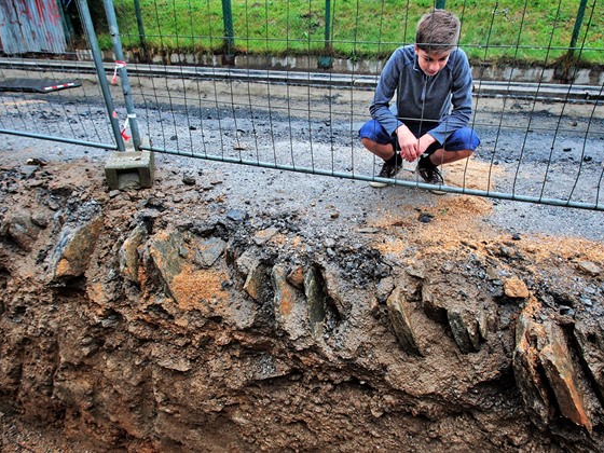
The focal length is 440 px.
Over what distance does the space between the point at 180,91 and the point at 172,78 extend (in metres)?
0.26

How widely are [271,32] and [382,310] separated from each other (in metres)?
6.56

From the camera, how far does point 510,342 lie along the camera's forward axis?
2431 mm

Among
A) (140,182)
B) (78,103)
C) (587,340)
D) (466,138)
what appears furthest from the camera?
(78,103)

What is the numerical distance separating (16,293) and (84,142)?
133 centimetres

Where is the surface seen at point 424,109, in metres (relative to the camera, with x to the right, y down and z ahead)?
(0.86, -0.82, 3.04)

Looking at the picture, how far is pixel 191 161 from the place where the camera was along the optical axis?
3.90 meters

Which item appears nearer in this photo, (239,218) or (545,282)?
(545,282)

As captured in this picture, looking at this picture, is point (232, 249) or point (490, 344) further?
point (232, 249)

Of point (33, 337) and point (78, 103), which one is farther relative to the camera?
point (78, 103)

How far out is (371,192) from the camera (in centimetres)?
336

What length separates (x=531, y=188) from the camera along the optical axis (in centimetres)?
344

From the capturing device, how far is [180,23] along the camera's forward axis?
25.3ft

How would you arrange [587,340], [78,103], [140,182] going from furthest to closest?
[78,103], [140,182], [587,340]

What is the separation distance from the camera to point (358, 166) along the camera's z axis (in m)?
3.96

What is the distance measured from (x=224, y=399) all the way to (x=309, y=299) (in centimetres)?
97

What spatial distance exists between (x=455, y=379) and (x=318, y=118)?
407 cm

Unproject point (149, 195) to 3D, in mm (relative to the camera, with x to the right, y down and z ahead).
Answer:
(-1189, -240, 3391)

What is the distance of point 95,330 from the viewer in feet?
10.6

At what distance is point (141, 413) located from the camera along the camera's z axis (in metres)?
3.34

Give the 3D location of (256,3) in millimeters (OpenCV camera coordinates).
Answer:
(-825, -4004, 7822)

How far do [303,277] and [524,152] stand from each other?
2.92 m

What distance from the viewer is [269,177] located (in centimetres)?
362
